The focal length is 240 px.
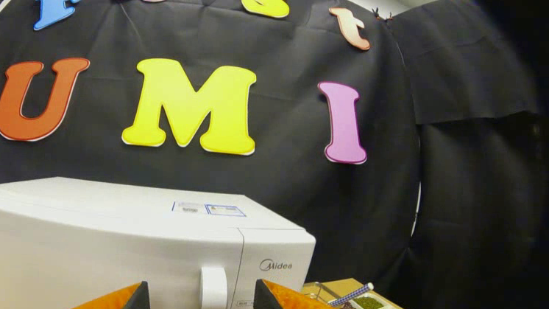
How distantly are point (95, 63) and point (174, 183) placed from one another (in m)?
0.436

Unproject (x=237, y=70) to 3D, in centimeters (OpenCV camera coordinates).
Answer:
(-8.6, -25.9, 59.8)

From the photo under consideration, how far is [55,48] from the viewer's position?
0.393 metres

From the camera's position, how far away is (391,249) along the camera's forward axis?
2.415ft

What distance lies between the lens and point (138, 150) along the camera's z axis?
47.4 centimetres

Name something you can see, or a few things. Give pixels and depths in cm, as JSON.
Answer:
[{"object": "white microwave", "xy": [92, 258], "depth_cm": 11.9}]

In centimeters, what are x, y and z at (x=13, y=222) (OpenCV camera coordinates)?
(-20.3, 5.6, 9.1)

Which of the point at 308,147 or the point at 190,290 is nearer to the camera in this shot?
the point at 190,290

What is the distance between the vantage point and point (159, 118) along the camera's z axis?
1.651 feet

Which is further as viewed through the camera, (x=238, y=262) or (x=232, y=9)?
(x=232, y=9)

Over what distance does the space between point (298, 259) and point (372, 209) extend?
2.023ft

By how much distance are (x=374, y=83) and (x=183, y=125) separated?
2.223 feet

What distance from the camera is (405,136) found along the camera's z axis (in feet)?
2.601

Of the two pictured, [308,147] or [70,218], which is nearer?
[70,218]

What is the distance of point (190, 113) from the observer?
53.3 cm

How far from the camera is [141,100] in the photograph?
0.489 meters

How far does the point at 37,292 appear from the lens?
89 mm

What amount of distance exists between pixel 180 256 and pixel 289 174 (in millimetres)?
473
